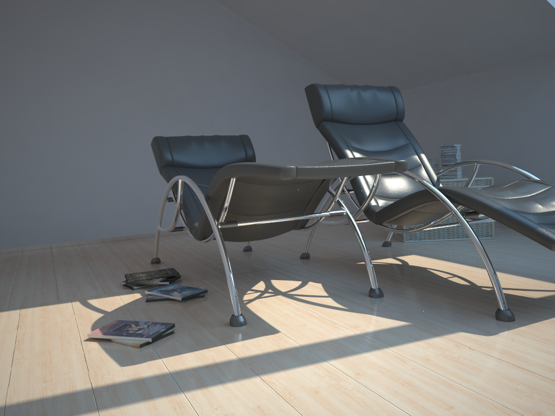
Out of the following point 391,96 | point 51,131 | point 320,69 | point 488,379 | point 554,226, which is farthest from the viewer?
point 320,69

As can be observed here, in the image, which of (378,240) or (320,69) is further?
(320,69)

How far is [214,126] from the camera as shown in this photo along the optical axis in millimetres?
5427

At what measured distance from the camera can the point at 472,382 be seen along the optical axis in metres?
1.48

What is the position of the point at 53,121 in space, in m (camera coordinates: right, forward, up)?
(-2.19, 4.70, 0.85)

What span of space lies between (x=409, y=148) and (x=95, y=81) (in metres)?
3.25

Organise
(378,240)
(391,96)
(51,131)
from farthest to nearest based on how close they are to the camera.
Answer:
(51,131)
(378,240)
(391,96)

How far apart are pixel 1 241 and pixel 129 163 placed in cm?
141

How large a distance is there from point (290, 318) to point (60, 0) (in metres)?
4.16

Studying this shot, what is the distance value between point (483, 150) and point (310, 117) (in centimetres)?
211

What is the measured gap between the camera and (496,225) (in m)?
4.66

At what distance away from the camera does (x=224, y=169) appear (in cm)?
223

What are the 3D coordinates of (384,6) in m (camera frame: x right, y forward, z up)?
(0.95, 4.27, 1.79)

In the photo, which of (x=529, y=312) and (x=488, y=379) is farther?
(x=529, y=312)

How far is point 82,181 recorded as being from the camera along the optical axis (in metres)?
4.85

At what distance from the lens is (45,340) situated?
6.75ft

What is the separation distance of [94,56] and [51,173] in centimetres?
125

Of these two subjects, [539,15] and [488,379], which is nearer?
[488,379]

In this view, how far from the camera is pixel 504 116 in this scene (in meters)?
4.47

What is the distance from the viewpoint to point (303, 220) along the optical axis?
9.63 ft

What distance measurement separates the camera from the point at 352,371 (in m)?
1.59

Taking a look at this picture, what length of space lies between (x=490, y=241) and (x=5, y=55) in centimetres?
462

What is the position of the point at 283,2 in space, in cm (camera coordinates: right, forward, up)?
(6, 485, 208)
